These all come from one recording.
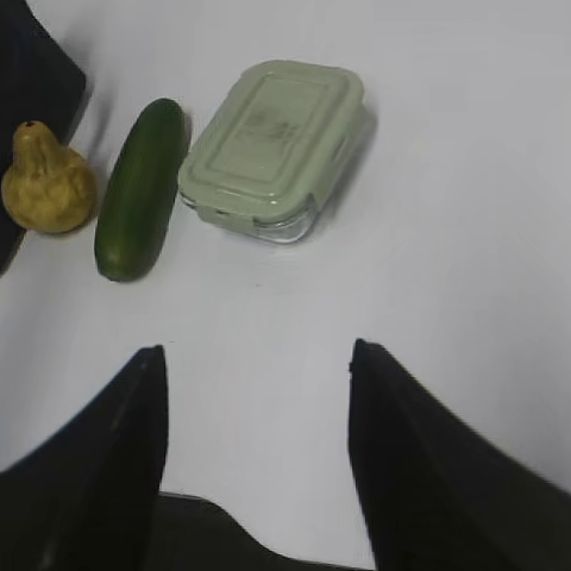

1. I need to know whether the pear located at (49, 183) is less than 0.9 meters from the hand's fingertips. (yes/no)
Yes.
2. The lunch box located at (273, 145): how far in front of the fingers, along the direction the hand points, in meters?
About 0.296 meters.
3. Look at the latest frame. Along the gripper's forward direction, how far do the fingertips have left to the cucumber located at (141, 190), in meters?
About 0.330 meters.
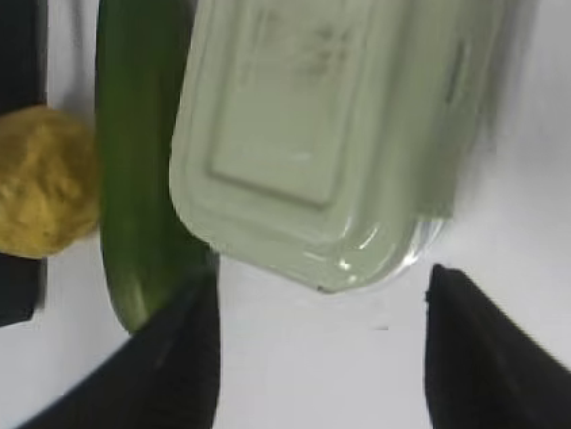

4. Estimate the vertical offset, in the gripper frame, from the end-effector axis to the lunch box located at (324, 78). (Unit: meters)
0.017 meters up.
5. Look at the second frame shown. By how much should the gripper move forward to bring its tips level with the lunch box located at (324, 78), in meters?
About 0.096 meters.
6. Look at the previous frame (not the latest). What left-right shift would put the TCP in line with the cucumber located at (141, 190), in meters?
0.081 meters left.
